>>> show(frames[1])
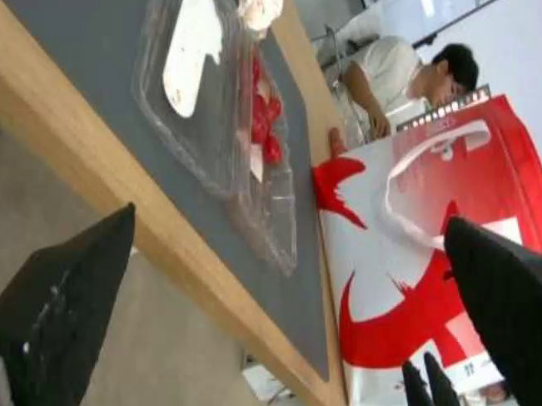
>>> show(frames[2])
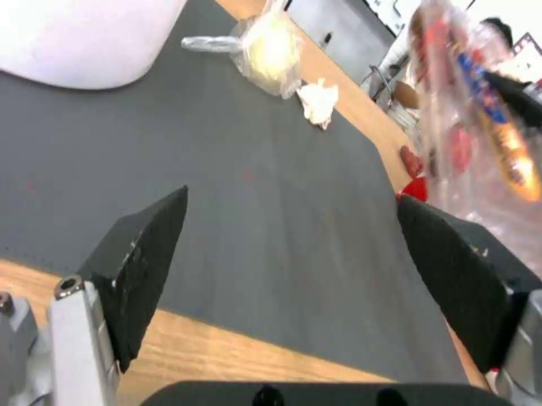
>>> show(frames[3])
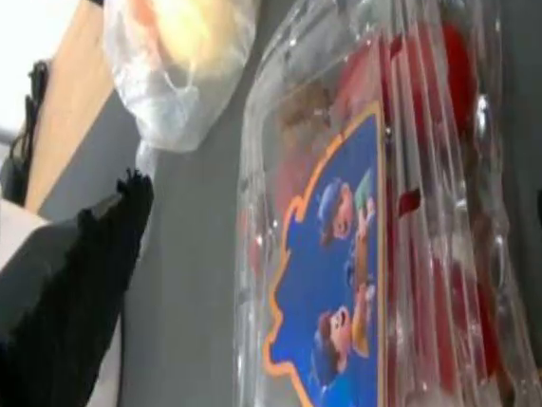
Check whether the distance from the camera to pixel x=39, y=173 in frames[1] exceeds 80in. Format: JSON {"result": false}
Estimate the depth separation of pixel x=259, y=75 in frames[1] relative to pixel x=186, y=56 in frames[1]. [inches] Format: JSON {"result_in": 4.1}
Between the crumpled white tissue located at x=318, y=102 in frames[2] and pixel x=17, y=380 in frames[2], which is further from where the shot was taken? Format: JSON {"result": "crumpled white tissue located at x=318, y=102 in frames[2]"}
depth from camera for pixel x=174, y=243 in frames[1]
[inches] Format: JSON {"result_in": 10.8}
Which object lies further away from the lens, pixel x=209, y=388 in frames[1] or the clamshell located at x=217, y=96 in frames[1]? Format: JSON {"result": "pixel x=209, y=388 in frames[1]"}
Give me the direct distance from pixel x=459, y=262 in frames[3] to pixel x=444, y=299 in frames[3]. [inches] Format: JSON {"result_in": 0.4}
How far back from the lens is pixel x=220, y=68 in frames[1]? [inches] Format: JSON {"result_in": 15.4}
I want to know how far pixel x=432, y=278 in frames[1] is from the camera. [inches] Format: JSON {"result_in": 18.8}
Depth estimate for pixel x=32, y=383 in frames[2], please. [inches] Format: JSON {"result_in": 2.6}
